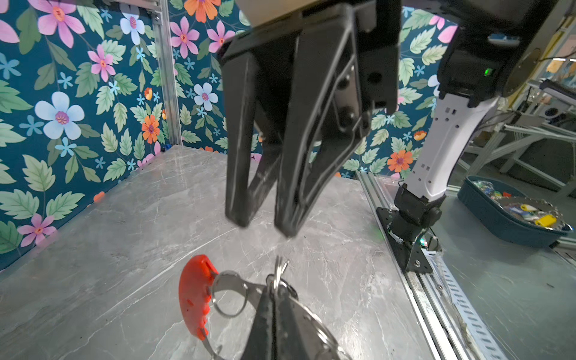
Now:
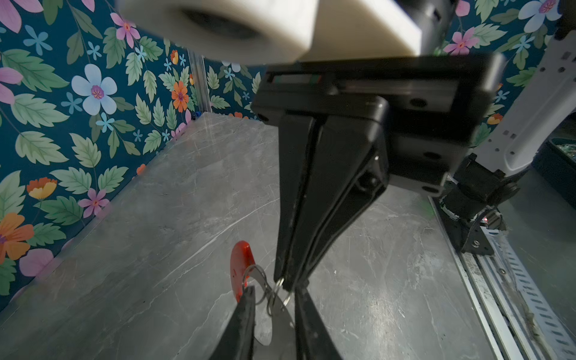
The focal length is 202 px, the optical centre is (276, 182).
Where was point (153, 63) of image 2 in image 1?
[126, 97]
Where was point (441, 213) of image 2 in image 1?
[389, 237]
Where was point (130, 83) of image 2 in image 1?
[98, 112]
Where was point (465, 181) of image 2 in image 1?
[402, 207]
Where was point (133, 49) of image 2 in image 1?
[107, 82]
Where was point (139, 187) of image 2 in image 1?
[93, 214]
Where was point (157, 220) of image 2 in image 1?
[110, 248]
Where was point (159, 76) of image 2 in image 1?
[131, 108]
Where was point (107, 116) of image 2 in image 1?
[69, 141]
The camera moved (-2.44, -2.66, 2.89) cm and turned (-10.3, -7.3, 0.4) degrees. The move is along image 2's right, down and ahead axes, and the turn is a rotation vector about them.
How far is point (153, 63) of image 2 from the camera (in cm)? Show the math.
Match in image 1: (126, 97)
Lens distortion: small, but non-square pixels can throw off triangulation
Depth ≈ 52.4 cm
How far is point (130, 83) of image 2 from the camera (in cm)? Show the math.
Match in image 1: (98, 112)
Lens distortion: small, but non-square pixels can throw off triangulation
Depth ≈ 46.7 cm
